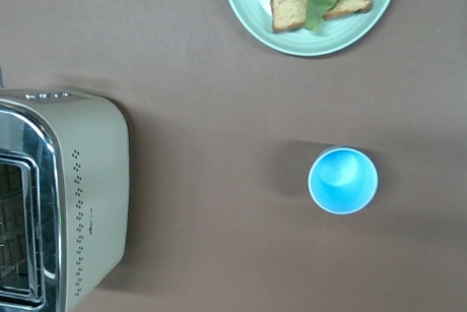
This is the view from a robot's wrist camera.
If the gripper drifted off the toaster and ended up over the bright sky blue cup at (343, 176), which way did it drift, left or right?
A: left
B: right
B

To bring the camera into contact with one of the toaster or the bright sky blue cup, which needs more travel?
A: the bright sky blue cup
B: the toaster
A

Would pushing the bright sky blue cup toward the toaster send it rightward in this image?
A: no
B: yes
A

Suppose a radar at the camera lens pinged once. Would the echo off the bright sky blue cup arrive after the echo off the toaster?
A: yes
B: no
A

